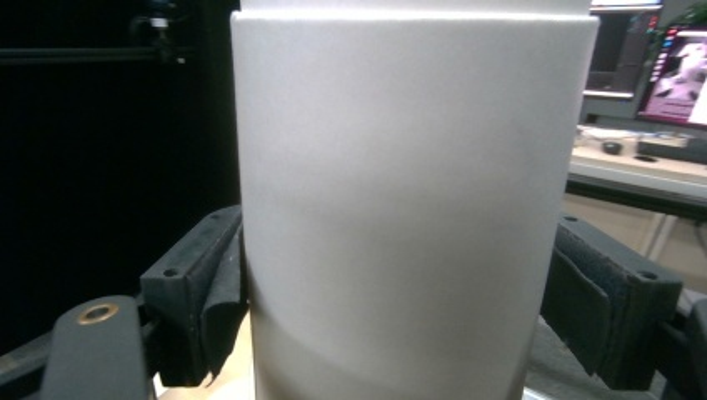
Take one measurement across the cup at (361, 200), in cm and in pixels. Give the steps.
Actual size ≈ 5.9 cm
Opposite edges: (242, 200), (559, 200)
Size in the image = 559 - 242 = 317 px
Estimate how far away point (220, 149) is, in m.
1.241
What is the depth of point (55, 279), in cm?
88.9
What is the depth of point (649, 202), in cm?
84.5
